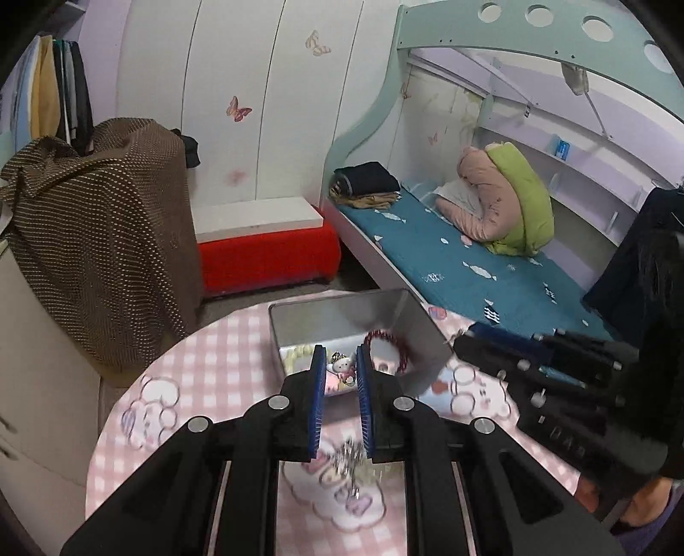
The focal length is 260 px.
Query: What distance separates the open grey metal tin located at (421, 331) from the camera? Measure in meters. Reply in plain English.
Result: In this image, the depth of the open grey metal tin located at (421, 331) is roughly 0.259 meters.
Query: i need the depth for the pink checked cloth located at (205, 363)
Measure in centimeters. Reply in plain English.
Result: The pink checked cloth located at (205, 363) sits 23.9 centimeters from the camera.
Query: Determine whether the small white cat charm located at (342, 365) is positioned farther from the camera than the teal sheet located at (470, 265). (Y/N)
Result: N.
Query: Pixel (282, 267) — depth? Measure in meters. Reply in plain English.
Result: The estimated depth of pixel (282, 267) from the camera is 1.263 meters.
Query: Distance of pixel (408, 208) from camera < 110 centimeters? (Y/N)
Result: N.
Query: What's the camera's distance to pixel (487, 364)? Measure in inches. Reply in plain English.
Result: Measured from the camera, pixel (487, 364) is 5.1 inches away.
